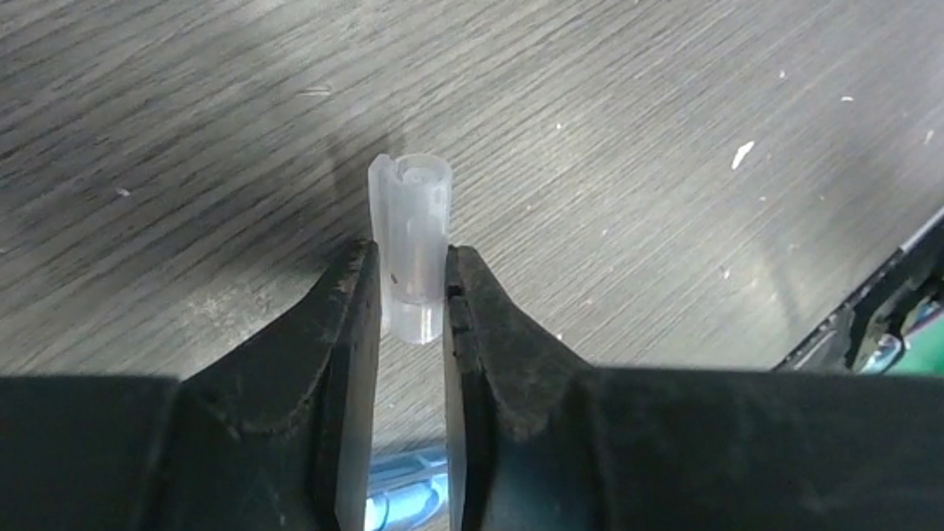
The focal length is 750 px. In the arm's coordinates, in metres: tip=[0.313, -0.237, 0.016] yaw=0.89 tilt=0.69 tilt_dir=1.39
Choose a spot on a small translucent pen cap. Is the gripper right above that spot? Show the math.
Small translucent pen cap: pixel (412, 177)
Spot straight below the gripper: (402, 249)
Offset right in the image ≈ -0.002 m
Offset up in the image ≈ 0.020 m
Image right, in the arm's axes = (cos(yaw), sin(yaw)) = (cos(0.89), sin(0.89)) = (0.629, 0.777)
Image up, in the arm's axes = (-sin(yaw), cos(yaw)) = (-0.777, 0.629)
Move = offset right × image right + offset up × image up = -0.002 × (0.629, 0.777) + 0.020 × (-0.777, 0.629) = (-0.017, 0.011) m
Goal = tip + move = (0.313, -0.237) + (-0.017, 0.011) = (0.296, -0.226) m
Length of the move = √((-0.017)² + 0.011²) = 0.02025 m
Lined up (within 0.02 m)? 0.02025 ≥ 0.02, so no
